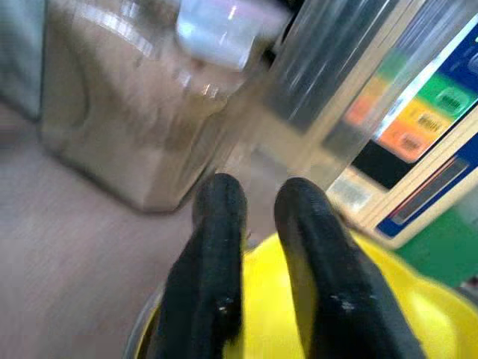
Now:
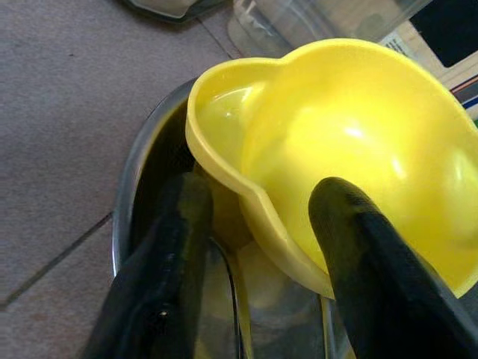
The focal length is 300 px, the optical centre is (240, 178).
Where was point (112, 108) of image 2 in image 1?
[129, 287]
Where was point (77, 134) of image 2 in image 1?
[104, 316]
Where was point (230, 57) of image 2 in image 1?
hidden
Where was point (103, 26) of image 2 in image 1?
[117, 221]
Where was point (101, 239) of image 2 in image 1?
out of view
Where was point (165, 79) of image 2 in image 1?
[167, 251]
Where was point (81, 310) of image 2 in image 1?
out of view
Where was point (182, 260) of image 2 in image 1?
on the gripper
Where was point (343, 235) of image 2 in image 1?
on the gripper
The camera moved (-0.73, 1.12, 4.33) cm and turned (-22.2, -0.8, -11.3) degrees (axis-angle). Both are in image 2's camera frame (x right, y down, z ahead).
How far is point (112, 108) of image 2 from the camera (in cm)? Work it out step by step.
Same point in image 1: (129, 287)
Lens distortion: small
Corrected for the turn = (129, 287) rotated by (22.2, 0.8, 11.3) degrees = (132, 145)
Shift in y = 145 − 108 = 37 px
Pixels from centre = 145 − 178 = -33 px
Depth = (focal length × move down − pixels from centre × move ahead) ÷ shift = (300 × 1.12 − (-33) × 4.33) ÷ 37 = (336 − (-142.89)) ÷ 37 = 478.89 ÷ 37 = 12.9 cm
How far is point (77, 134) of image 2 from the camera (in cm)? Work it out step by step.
Same point in image 1: (104, 316)
Lens distortion: small
Corrected for the turn = (104, 316) rotated by (22.2, 0.8, 11.3) degrees = (108, 166)
Shift in y = 166 − 134 = 32 px
Pixels from centre = 166 − 178 = -12 px
Depth = (focal length × move down − pixels from centre × move ahead) ÷ shift = (300 × 1.12 − (-12) × 4.33) ÷ 32 = (336 − (-51.96)) ÷ 32 = 387.96 ÷ 32 = 12.1 cm
